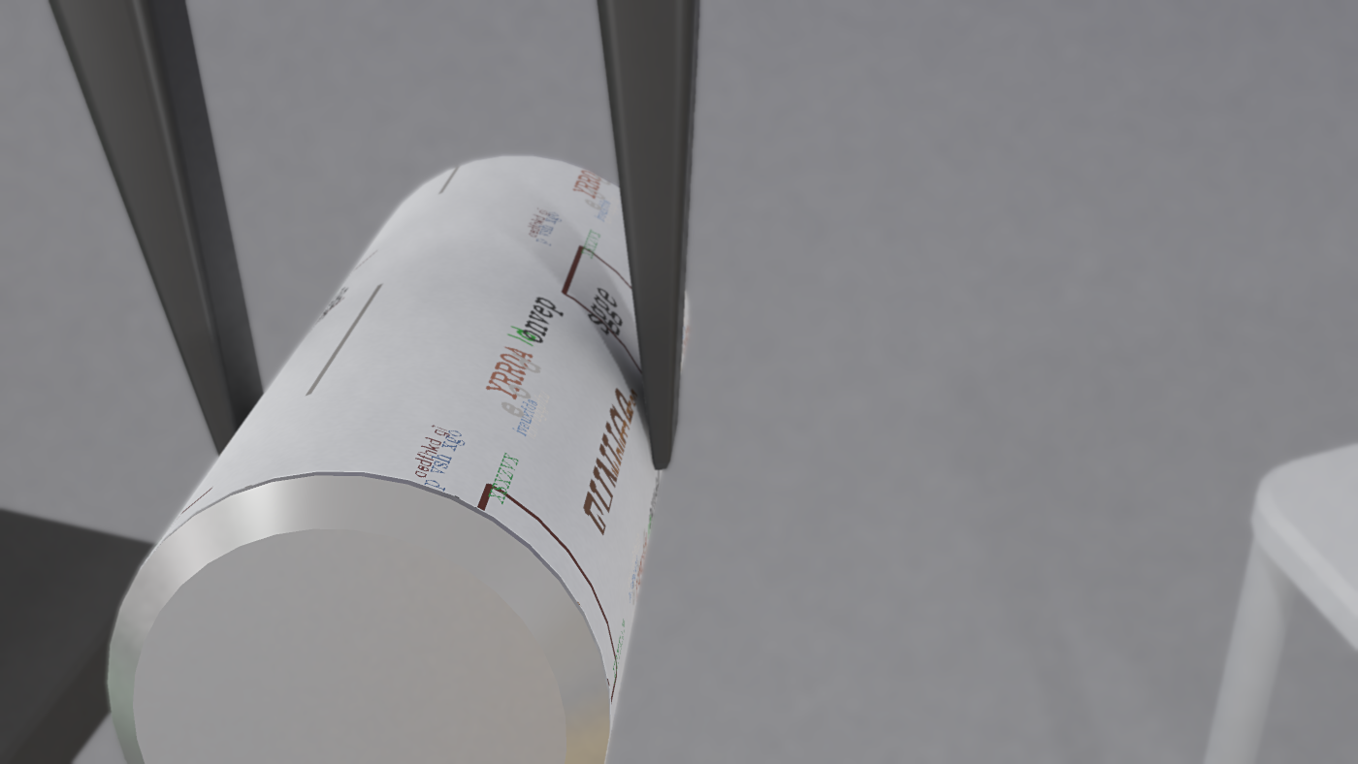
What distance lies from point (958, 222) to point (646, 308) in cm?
196.4

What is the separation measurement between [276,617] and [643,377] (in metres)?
0.068

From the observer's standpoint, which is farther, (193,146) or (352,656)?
(193,146)

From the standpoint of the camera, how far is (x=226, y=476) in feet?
0.703

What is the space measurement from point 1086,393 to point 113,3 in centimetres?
176.0

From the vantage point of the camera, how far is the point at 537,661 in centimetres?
20.5

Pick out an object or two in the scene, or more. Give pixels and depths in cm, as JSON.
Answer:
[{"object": "can", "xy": [419, 506], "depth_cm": 20.3}]

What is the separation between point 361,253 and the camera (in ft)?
7.025

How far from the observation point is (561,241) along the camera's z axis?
0.936 ft

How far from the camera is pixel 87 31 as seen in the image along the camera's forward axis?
0.807ft

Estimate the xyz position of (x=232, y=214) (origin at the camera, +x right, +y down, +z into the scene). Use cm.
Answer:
(-48.1, -18.0, 220.3)

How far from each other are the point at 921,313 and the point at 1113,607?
446 millimetres

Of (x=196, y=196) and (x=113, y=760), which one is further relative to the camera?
(x=113, y=760)

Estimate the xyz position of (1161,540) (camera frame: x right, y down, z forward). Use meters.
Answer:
(0.418, 0.137, 1.773)

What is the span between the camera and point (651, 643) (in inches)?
65.82

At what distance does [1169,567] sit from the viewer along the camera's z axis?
174.5 centimetres

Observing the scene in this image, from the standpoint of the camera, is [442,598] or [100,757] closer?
[442,598]

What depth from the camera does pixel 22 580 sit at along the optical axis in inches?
24.43
